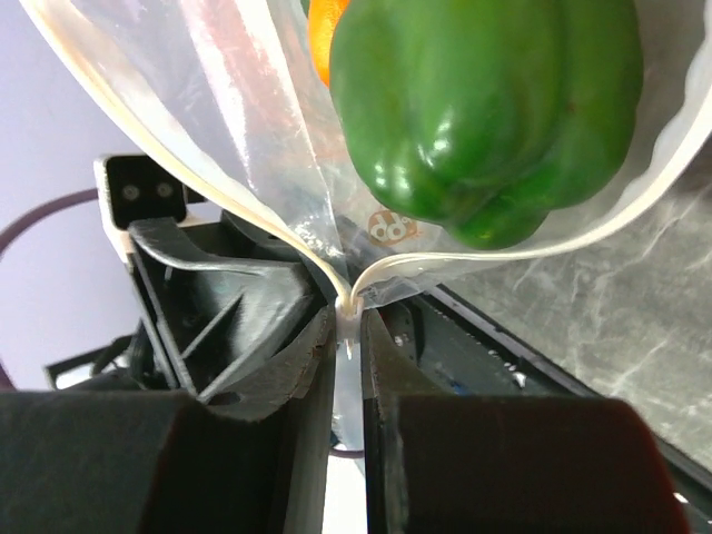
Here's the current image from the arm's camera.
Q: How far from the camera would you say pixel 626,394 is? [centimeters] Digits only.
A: 20.3
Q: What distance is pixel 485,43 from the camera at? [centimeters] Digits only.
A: 8.5
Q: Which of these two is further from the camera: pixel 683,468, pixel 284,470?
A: pixel 683,468
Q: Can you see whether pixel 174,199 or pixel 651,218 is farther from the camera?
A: pixel 174,199
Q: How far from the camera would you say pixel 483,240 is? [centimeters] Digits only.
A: 11.8
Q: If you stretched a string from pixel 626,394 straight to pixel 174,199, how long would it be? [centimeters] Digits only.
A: 26.0
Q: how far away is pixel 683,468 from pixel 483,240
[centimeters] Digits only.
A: 16.0
